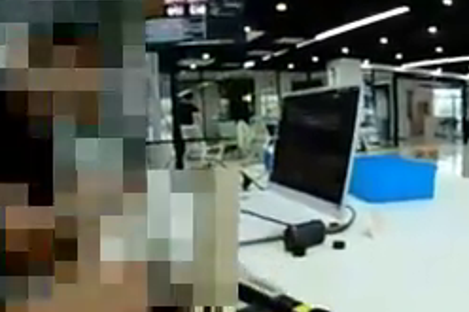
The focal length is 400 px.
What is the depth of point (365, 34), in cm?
520.9
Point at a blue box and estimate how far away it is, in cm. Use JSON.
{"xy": [381, 178], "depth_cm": 89.5}
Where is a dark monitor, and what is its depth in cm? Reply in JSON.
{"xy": [318, 125], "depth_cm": 77.8}
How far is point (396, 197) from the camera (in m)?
0.89
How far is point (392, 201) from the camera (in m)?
0.89
